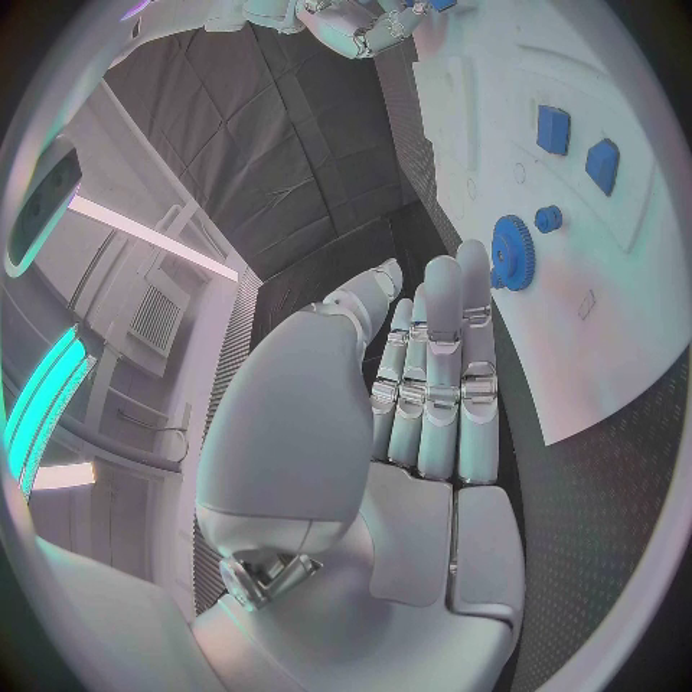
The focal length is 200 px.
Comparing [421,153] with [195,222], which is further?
[195,222]

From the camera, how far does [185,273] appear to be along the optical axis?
158.4 centimetres

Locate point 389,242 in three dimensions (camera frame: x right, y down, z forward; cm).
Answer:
(22.1, -46.0, 100.7)

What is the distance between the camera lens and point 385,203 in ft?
3.558

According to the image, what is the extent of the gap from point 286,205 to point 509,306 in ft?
4.065

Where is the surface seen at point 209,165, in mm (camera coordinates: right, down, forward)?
(-795, -830, 761)

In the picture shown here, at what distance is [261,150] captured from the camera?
0.789 m

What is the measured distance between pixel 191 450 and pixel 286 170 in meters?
1.675

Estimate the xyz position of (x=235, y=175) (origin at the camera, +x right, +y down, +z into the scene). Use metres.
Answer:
(-0.656, -0.795, 0.852)

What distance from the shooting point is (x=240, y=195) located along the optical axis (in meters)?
0.949

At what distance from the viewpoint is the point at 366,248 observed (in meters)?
1.078

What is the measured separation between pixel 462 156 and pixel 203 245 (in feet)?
8.790

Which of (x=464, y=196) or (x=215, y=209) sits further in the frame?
(x=215, y=209)

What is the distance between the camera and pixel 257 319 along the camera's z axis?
1359 millimetres

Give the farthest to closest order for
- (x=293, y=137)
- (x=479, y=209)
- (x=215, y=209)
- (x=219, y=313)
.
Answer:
1. (x=219, y=313)
2. (x=215, y=209)
3. (x=293, y=137)
4. (x=479, y=209)

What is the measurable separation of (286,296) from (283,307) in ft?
0.260

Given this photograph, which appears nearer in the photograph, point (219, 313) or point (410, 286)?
point (410, 286)

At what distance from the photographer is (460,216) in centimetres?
25.6

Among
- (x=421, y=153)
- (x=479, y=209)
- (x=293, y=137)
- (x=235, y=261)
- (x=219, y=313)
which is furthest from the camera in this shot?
(x=235, y=261)

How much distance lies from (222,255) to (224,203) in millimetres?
1460

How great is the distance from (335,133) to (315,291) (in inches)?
28.61

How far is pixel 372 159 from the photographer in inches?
34.59

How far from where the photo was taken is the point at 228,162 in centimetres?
78.5
